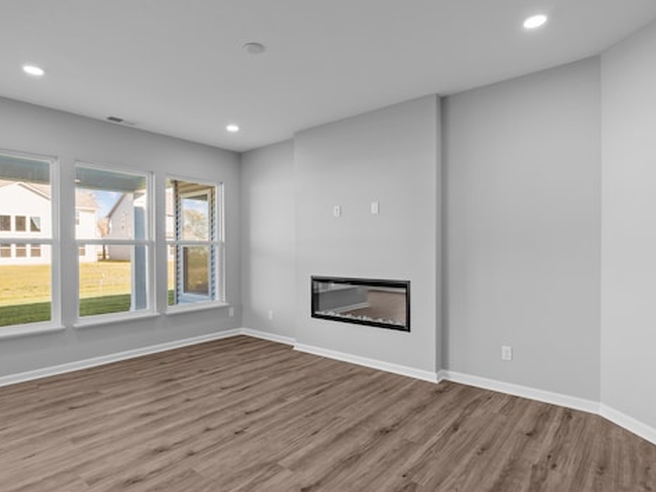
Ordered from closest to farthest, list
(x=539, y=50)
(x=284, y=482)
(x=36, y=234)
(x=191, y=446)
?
1. (x=284, y=482)
2. (x=191, y=446)
3. (x=539, y=50)
4. (x=36, y=234)

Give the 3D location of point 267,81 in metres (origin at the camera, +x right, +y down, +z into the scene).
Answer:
(-0.55, -1.48, 3.43)

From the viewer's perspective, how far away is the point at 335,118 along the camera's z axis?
4.52 metres

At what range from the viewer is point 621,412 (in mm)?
2898

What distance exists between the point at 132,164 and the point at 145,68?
185 centimetres

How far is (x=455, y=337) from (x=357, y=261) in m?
1.29

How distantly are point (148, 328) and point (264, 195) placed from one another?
2407 mm

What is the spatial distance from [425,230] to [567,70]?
1.73 metres

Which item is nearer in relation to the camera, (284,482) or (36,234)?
(284,482)

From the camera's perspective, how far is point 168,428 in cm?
275

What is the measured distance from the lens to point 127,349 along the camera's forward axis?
4541 mm

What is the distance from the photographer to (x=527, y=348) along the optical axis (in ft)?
11.2

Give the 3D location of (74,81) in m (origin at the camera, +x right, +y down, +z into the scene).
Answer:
(-2.24, -1.45, 3.30)

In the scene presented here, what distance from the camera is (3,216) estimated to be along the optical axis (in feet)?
12.3

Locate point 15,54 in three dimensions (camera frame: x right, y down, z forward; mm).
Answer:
(-2369, -1449, 2818)

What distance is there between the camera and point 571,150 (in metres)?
3.21

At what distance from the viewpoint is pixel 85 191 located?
4.39m

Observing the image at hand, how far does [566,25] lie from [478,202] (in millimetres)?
1486

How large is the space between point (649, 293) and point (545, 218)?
2.94ft

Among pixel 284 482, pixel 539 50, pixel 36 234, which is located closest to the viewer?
pixel 284 482

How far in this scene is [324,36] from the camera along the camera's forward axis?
107 inches

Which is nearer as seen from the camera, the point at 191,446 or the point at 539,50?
the point at 191,446

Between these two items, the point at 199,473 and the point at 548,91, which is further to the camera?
the point at 548,91
